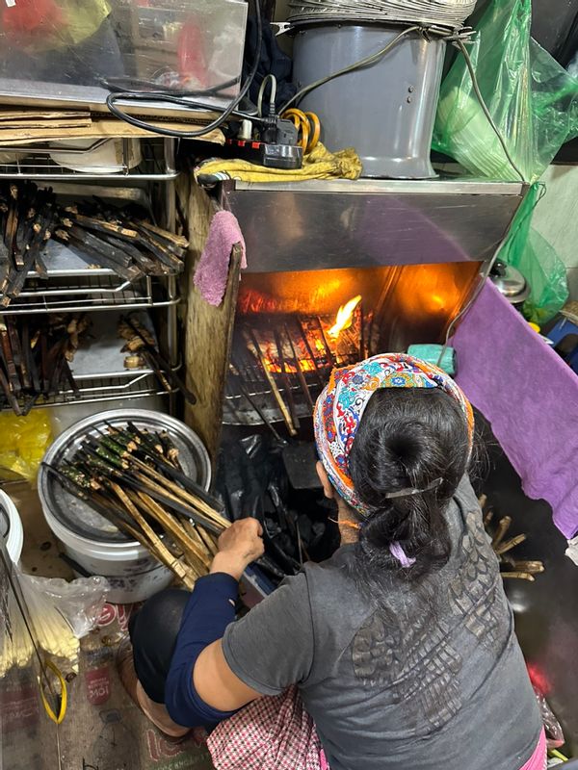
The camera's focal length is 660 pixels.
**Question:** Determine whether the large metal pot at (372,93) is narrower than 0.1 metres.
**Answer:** no

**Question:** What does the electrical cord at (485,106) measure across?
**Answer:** 0.01 metres

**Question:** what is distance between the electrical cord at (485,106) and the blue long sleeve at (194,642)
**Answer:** 1.30 metres

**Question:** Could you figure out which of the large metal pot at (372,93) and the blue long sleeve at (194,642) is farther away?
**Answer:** the large metal pot

